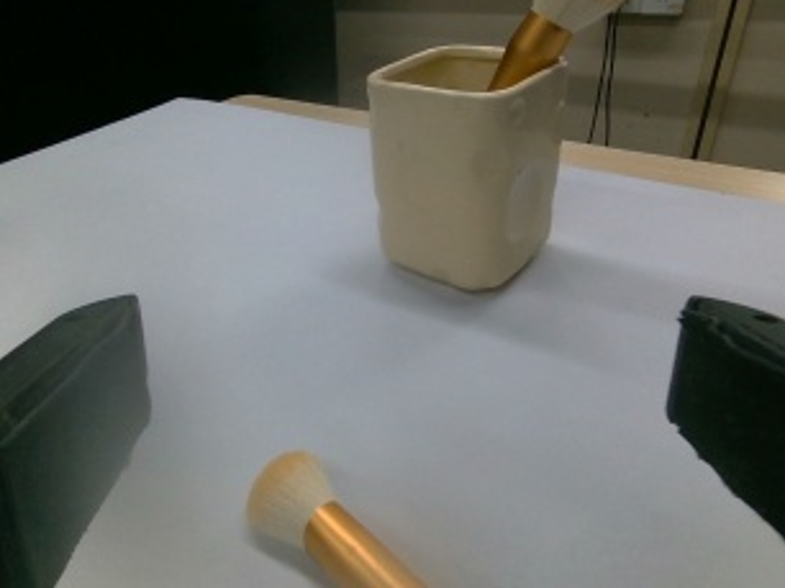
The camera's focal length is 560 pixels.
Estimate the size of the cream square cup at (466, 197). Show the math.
Real span: about 13.6 cm
Edge pixels: (466, 47), (466, 288)
Span in pixels = 288 - 47 = 241 px
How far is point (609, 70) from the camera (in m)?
1.355
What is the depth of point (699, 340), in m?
0.080
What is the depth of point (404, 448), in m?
0.222
